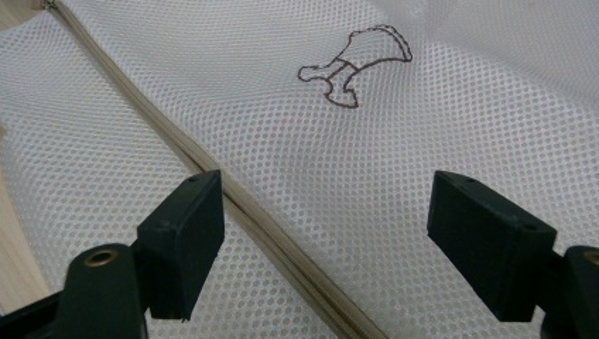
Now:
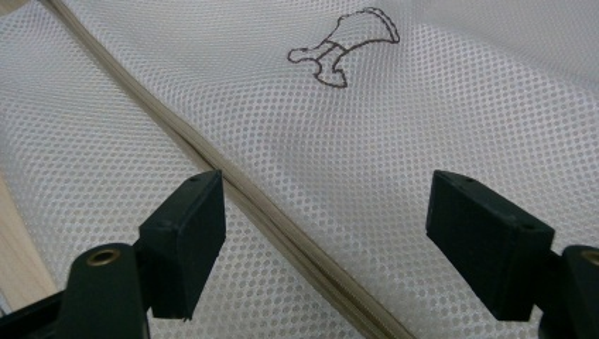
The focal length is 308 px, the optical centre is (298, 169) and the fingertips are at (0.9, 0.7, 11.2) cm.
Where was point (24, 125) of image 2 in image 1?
[32, 141]
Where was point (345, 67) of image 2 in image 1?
[356, 86]
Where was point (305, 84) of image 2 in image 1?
[316, 104]
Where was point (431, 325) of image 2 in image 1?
out of view
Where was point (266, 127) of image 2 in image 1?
[275, 149]
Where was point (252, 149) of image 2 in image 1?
[260, 171]
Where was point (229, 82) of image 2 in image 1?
[238, 101]
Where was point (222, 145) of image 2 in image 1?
[230, 167]
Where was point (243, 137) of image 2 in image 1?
[251, 159]
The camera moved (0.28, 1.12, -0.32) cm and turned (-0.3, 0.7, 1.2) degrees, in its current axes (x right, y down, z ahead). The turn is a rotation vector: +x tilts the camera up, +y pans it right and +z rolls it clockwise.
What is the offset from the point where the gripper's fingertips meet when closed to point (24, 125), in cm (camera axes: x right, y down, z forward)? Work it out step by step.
Same point in image 1: (32, 141)
Lens distortion: small
Corrected for the turn = (32, 141) rotated by (0.3, -0.7, -1.2) degrees = (25, 145)
Shift in y = 145 - 125 = 20 px
Pixels from centre = 145 - 169 = -24 px
Depth = (focal length · move down - pixels from centre · move ahead) / shift = (308 · 1.12 - (-24) · (-0.32)) / 20 = (344.96 - 7.68) / 20 = 337.28 / 20 = 16.9 cm
Right of the camera ≈ -15.2 cm
Down from the camera ≈ -2.4 cm
From the fingertips = (right, down, depth) - fingertips = (-15.2, -2.4, 16.9) - (0.9, 0.7, 11.2) = (-16.1, -3.1, 5.7) cm
Between the fingers? no
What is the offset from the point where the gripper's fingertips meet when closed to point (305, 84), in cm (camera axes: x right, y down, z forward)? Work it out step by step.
Same point in image 1: (316, 104)
Lens distortion: small
Corrected for the turn = (316, 104) rotated by (0.3, -0.7, -1.2) degrees = (311, 102)
Shift in y = 102 - 84 = 18 px
Pixels from centre = 102 - 169 = -67 px
Depth = (focal length · move down - pixels from centre · move ahead) / shift = (308 · 1.12 - (-67) · (-0.32)) / 18 = (344.96 - 21.44) / 18 = 323.52 / 18 = 18.0 cm
Right of the camera = (x - centre x) · depth / focal length = (305 - 298) · 18.0 / 308 = 0.4 cm
Down from the camera = (y - centre y) · depth / focal length = (84 - 169) · 18.0 / 308 = -5.0 cm
From the fingertips = (right, down, depth) - fingertips = (0.4, -5.0, 18.0) - (0.9, 0.7, 11.2) = (-0.5, -5.7, 6.8) cm
Between the fingers? no
